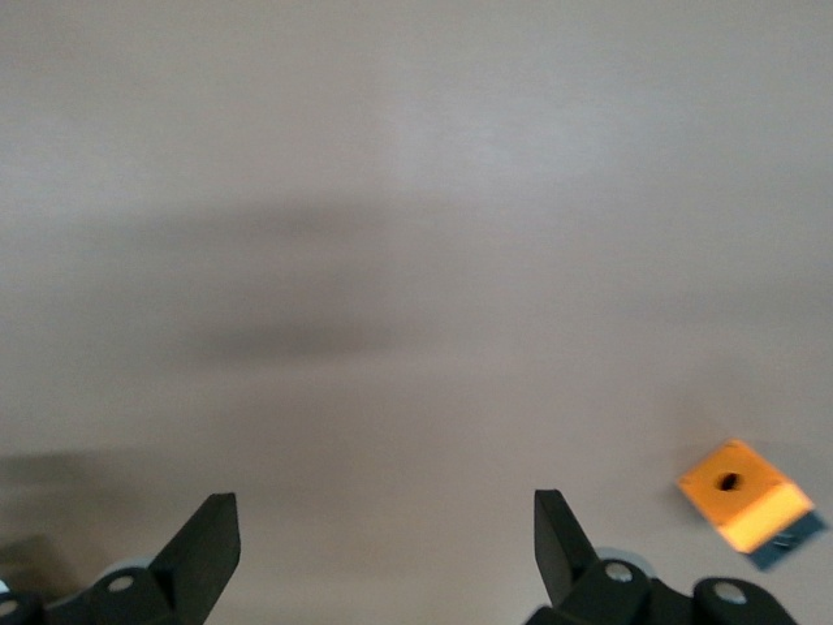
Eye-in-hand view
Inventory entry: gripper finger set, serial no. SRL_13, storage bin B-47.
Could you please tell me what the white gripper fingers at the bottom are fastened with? The fingers are black, with round silvery fasteners.
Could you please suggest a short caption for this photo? Gripper above a lone block
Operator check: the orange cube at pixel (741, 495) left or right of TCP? right
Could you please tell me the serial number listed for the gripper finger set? The serial number listed is SRL_13.
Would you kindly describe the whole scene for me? The photo looks onto a smooth, greyish surface with soft reflections and blurry shadows. Two black gripper fingers reach in from the bottom edge, and a small orange block with a dark hole and a dark blue-grey part sits at the lower right.
